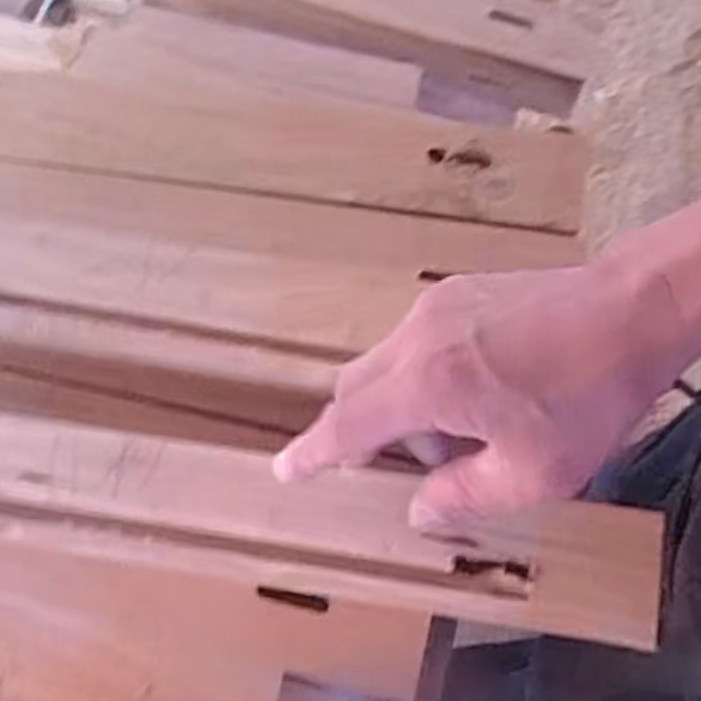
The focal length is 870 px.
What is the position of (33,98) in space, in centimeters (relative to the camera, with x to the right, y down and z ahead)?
(-19.1, -15.1, 51.7)

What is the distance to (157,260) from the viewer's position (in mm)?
430

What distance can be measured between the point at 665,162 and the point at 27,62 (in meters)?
1.28

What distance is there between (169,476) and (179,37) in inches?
17.89

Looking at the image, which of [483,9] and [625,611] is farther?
[483,9]

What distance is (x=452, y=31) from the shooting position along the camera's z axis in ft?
2.36

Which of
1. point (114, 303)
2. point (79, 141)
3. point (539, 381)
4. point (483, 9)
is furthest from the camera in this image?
point (483, 9)

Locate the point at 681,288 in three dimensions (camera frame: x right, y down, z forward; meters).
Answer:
(0.117, -0.021, 0.321)

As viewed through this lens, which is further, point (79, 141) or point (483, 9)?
point (483, 9)

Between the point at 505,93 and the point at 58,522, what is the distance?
1.737ft

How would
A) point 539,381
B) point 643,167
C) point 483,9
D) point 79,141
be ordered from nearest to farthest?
point 539,381 → point 79,141 → point 483,9 → point 643,167

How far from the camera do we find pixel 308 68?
721mm

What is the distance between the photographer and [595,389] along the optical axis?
31.4cm

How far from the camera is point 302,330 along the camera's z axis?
0.42 metres

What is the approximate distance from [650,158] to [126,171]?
1.37m

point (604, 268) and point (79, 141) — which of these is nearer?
point (604, 268)

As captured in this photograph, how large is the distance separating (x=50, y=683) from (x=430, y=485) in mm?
266

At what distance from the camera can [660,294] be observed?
321mm

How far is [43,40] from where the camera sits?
0.71 metres

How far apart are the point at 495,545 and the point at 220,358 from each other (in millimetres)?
156

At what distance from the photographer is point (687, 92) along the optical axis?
5.727 feet

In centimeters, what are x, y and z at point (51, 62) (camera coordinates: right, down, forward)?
(-24.4, -23.4, 70.4)

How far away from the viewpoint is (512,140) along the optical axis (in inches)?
20.34
